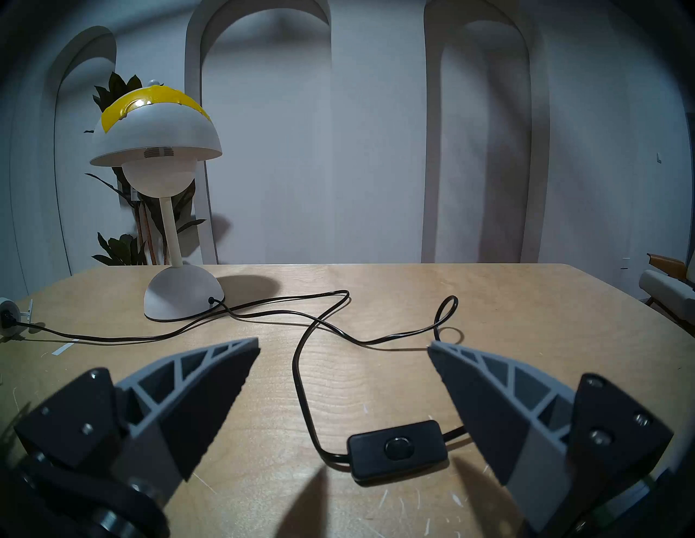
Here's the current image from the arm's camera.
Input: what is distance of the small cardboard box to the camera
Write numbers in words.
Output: small cardboard box not found
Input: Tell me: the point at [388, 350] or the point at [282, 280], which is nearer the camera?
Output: the point at [388, 350]
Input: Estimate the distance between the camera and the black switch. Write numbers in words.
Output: six inches
